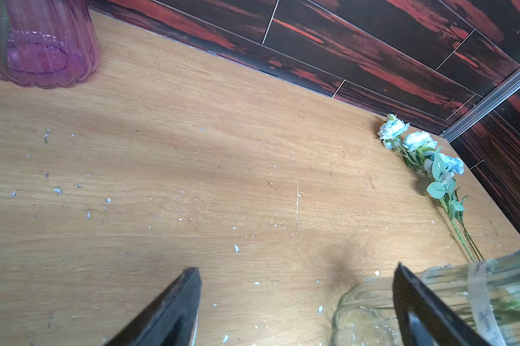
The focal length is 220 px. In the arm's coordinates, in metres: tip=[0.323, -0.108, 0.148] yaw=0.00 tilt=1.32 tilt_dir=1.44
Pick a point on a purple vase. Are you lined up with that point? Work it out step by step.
Purple vase: pixel (33, 44)
Spot straight below the gripper: (216, 336)
Error right in the image ≈ -0.240 m
Error up in the image ≈ 0.193 m
Image right, in the arm's axes = (cos(yaw), sin(yaw)) = (cos(0.00), sin(0.00)) = (1.000, 0.000)
Image up, in the arm's axes = (-sin(yaw), cos(yaw)) = (0.000, 1.000)
Move = error right × image right + error up × image up = -0.240 × (1.000, 0.000) + 0.193 × (0.000, 1.000) = (-0.240, 0.193) m
Goal = tip + move = (0.323, -0.108) + (-0.240, 0.193) = (0.083, 0.085) m
Length of the move = √((-0.240)² + 0.193²) = 0.308 m
Lined up (within 0.02 m)? 0.308 ≥ 0.02, so no
